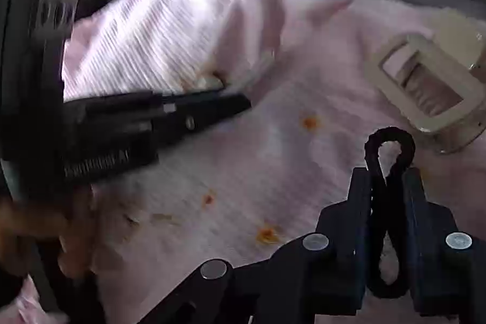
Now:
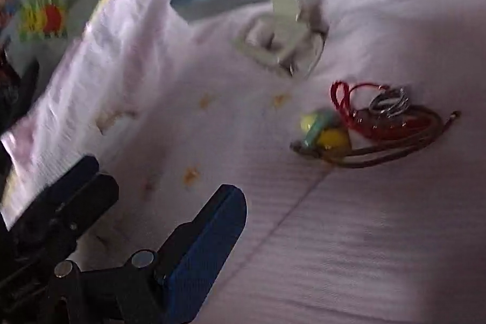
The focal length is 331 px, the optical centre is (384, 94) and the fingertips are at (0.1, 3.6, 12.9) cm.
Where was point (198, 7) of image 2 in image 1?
out of view
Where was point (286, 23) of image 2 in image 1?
[448, 65]
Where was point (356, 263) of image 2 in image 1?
out of view
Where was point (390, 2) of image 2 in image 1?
out of view
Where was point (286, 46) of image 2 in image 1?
[445, 104]
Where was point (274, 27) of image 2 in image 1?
[424, 57]
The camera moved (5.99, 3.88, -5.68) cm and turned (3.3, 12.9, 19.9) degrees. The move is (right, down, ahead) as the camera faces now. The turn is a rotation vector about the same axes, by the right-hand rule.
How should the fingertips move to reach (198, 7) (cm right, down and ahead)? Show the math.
Match in image 1: out of view, so can't triangulate
Depth by eye ≈ 28.2 cm
Right of the camera ≈ -18.4 cm
Down from the camera ≈ -8.6 cm
Offset = (right, down, depth) − fingertips = (-18.4, -8.6, 28.2) − (0.1, 3.6, 12.9) = (-18.5, -12.2, 15.3) cm
Between the fingers? no
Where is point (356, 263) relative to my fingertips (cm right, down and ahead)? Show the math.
Match in image 1: out of view, so can't triangulate
Depth by eye ≈ 12.1 cm
Right of the camera ≈ -1.1 cm
Down from the camera ≈ 6.9 cm
Offset = (right, down, depth) − fingertips = (-1.1, 6.9, 12.1) − (0.1, 3.6, 12.9) = (-1.2, 3.3, -0.8) cm
Between the fingers? no
